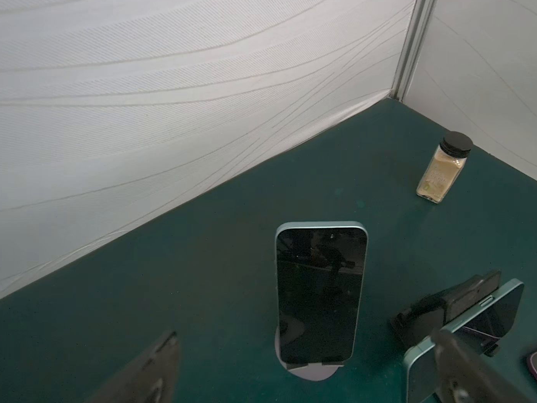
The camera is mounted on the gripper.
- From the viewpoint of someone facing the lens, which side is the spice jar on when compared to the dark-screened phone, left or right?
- Left.
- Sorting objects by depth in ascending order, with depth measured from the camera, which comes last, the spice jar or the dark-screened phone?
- The spice jar.
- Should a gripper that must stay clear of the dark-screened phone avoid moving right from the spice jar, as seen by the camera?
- No.
